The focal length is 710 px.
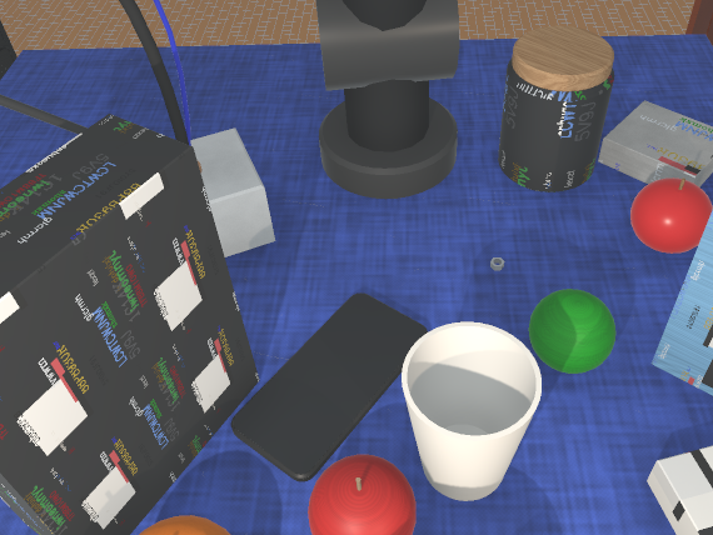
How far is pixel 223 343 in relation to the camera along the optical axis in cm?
44.1

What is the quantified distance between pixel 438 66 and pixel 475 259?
15.5cm

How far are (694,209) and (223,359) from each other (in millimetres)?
356

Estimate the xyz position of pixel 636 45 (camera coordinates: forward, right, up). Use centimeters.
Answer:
(76.4, 31.1, 24.6)

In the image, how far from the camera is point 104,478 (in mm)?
391

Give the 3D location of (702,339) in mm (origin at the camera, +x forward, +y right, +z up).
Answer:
(444, 219, -45)

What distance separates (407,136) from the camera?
1.975 feet

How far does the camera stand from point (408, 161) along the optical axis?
1.964 ft

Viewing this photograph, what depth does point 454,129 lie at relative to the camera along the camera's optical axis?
2.058ft

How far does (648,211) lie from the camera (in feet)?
1.736

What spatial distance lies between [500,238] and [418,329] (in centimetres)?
12.2

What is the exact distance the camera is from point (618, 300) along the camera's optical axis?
0.528 m

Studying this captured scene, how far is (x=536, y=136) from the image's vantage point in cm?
56.8

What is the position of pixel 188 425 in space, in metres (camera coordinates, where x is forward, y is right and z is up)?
(0.443, -0.103, -0.097)

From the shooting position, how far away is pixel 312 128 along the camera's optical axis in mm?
697
